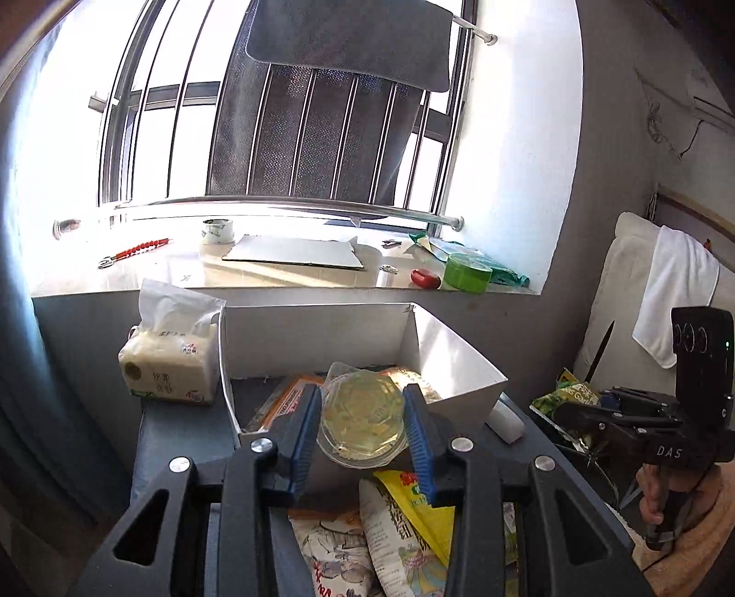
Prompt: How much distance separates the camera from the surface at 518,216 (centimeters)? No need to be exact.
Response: Approximately 72cm.

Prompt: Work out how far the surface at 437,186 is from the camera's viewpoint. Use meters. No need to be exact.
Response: Approximately 0.95m.

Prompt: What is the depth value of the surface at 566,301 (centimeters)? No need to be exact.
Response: Approximately 71cm.

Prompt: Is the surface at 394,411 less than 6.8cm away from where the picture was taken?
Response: No.

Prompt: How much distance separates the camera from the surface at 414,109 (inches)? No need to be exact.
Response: Approximately 28in.

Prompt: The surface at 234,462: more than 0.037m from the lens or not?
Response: Yes.

